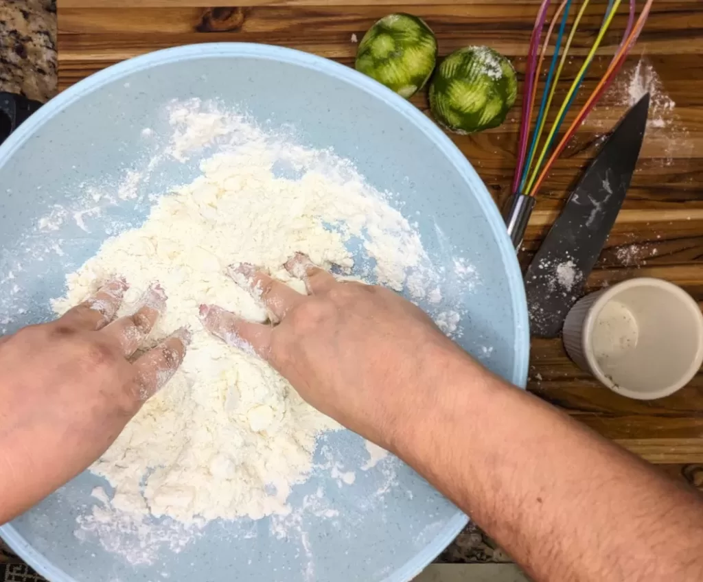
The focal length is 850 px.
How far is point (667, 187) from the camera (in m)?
0.568
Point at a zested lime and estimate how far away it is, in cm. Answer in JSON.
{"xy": [472, 90], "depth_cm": 51.2}
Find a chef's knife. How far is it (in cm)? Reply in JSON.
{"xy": [584, 226], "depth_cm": 54.9}
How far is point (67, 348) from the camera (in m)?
0.443
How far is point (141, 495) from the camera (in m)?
0.500
